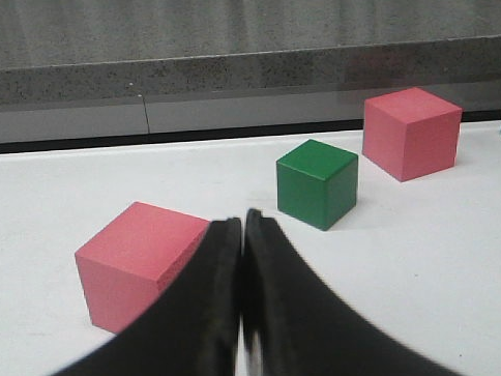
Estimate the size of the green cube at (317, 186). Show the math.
True size: about 7.1 cm
Opposite edges: (317, 141), (317, 227)
Size in pixels = 227 - 141 = 86 px
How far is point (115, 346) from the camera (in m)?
0.067
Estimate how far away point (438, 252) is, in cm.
36.8
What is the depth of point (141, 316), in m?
0.076
